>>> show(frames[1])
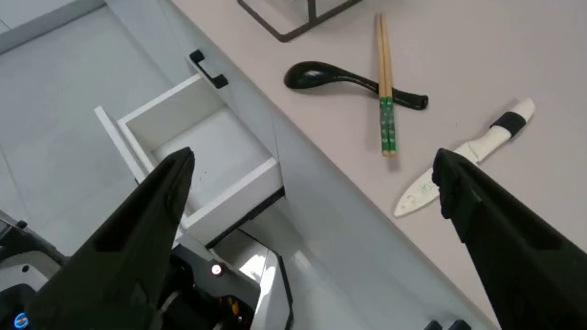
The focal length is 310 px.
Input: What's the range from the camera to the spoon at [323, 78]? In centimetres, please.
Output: 34.8 centimeters
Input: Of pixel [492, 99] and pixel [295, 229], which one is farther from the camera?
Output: pixel [295, 229]
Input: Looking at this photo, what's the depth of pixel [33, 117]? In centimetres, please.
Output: 130.0 centimeters
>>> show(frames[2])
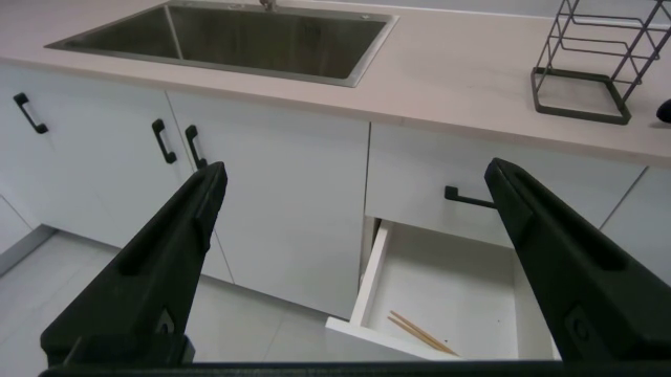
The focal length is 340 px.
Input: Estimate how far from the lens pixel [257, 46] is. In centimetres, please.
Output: 93.0 centimeters
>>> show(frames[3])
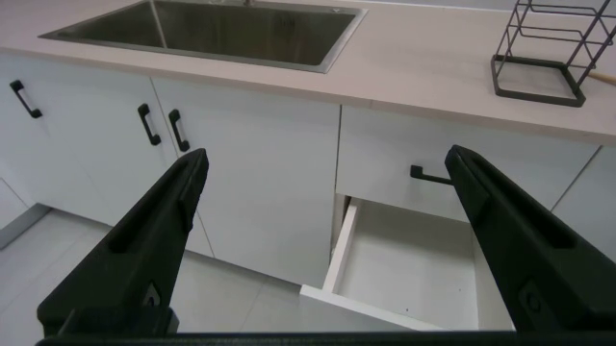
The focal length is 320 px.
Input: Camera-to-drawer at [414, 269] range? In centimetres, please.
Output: 70.7 centimeters
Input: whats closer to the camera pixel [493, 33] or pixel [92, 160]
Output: pixel [493, 33]
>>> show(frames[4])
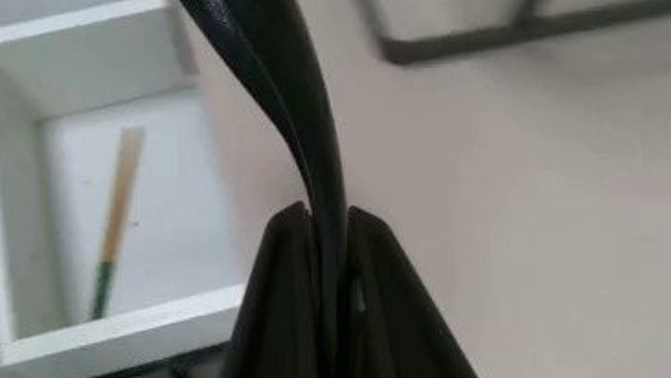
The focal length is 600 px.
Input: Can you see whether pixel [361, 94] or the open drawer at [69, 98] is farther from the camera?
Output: the open drawer at [69, 98]
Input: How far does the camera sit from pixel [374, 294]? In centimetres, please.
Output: 9.6 centimeters
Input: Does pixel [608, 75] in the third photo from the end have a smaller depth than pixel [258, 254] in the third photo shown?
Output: yep
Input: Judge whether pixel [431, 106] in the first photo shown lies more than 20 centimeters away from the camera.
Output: yep
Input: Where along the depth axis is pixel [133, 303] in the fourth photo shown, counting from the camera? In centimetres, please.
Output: 58.1 centimeters
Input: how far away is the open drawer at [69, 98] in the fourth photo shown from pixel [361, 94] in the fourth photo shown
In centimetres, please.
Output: 51.2 centimeters
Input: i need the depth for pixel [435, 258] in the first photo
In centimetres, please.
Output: 27.7 centimeters
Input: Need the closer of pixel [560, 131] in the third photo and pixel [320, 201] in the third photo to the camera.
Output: pixel [560, 131] in the third photo
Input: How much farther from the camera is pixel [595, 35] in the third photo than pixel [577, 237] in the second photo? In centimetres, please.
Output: 62.8 centimeters
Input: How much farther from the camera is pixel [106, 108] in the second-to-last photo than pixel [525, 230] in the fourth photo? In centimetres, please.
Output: 48.4 centimeters
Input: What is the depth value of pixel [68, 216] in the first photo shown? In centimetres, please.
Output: 111.4 centimeters
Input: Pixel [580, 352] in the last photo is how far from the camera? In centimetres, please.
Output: 18.6 centimeters
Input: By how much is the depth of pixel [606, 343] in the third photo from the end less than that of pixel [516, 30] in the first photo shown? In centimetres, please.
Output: 33.2 centimeters
